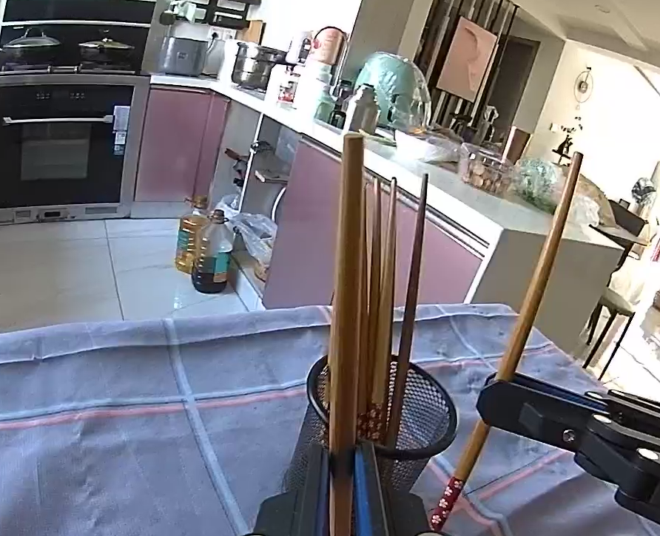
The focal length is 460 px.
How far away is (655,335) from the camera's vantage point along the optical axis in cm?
343.4

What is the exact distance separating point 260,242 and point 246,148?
46.0cm

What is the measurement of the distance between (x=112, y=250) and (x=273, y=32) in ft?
4.858

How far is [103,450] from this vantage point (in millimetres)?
259

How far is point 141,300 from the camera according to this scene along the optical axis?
5.558 ft

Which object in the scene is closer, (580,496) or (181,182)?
(580,496)

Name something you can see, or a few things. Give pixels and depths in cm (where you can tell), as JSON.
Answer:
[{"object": "wooden chopstick", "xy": [347, 276], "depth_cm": 11.5}, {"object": "black mesh holder", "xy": [425, 415]}, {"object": "grey plaid cloth", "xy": [37, 455], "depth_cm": 23.4}, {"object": "oven", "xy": [61, 148], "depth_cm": 194.0}]

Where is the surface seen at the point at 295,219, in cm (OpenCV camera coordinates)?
(-11.0, -15.8, 146.2)

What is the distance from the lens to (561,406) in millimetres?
148

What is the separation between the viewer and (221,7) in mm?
2431

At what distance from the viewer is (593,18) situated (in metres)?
3.241

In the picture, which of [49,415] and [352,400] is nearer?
[352,400]

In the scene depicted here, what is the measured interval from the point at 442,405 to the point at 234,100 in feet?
6.549

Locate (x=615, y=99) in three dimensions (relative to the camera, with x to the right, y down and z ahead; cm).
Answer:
(334.8, -217.0, 441.6)

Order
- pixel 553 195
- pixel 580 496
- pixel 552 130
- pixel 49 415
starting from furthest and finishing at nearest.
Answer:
pixel 552 130 → pixel 553 195 → pixel 580 496 → pixel 49 415

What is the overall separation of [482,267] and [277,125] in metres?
1.129

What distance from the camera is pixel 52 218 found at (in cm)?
207.1

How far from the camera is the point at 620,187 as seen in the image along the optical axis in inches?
203.57
